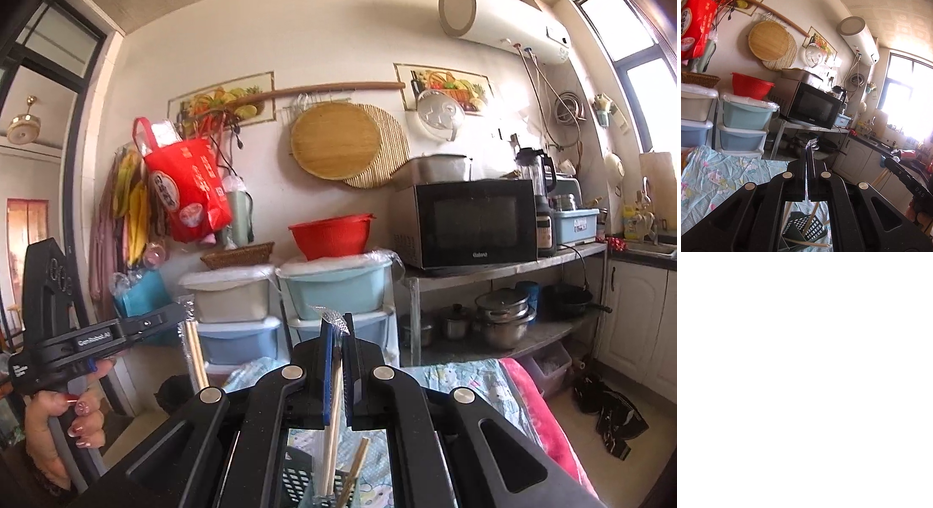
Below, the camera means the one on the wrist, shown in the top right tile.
Input: Could you estimate how far the point at (x=794, y=125) is from the camera?
(A) 175.3 cm
(B) 36.7 cm
(C) 16.8 cm
(D) 80.2 cm
Output: D
Input: I want the one farther from the camera, the point at (x=758, y=113) or the floral blue cloth @ (x=713, y=182).
(A) the point at (x=758, y=113)
(B) the floral blue cloth @ (x=713, y=182)
Output: A
Input: Which lies at the greater depth: the point at (x=718, y=150) or the point at (x=718, y=96)?
(A) the point at (x=718, y=96)
(B) the point at (x=718, y=150)
Output: B
Input: i need the depth for the point at (x=872, y=133)
(A) 128.2 cm
(B) 186.2 cm
Output: B
Input: Estimate the distance between the camera and the point at (x=846, y=177).
(A) 74.8 cm
(B) 34.7 cm
(C) 161.1 cm
(D) 347.1 cm
Output: C
Input: From the floral blue cloth @ (x=713, y=182), how far is the point at (x=718, y=150)?
(A) 48.7 cm
(B) 31.0 cm
Output: B
Input: Report the depth value at the point at (x=850, y=178).
(A) 254.0 cm
(B) 156.9 cm
(C) 411.0 cm
(D) 665.2 cm
Output: B
Input: need distance the point at (x=718, y=96) to the point at (x=850, y=178)
(A) 53.4 cm
(B) 98.1 cm
(C) 180.3 cm
Output: C
